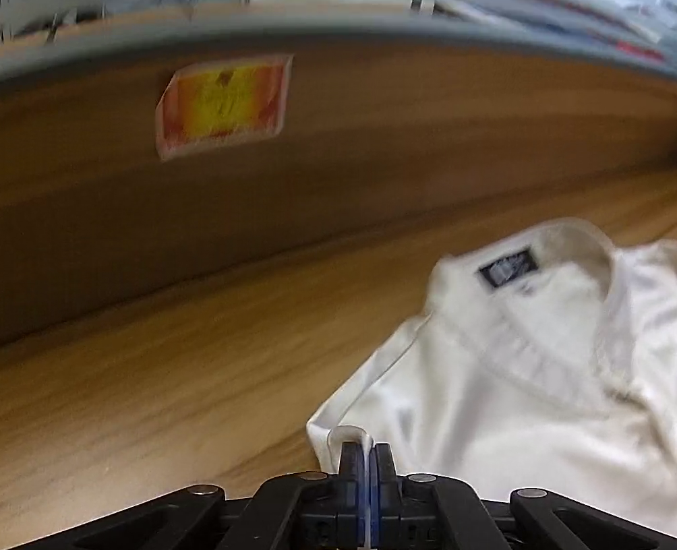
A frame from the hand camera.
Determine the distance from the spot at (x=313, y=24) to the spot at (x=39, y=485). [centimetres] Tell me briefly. About 23.2cm apart.
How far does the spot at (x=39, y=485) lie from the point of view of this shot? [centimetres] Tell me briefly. Looks like 16.9cm.
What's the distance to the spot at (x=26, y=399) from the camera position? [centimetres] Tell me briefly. 19.7cm.
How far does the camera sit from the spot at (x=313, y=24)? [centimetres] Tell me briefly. Roughly 21.0cm from the viewpoint.
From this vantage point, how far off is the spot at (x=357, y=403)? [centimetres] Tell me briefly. Its depth is about 21.7cm.
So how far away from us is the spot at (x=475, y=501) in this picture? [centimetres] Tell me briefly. About 8.5cm from the camera.
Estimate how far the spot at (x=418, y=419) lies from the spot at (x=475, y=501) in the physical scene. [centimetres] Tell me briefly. approx 13.2cm
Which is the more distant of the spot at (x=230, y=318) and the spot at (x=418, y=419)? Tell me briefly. The spot at (x=230, y=318) is further.
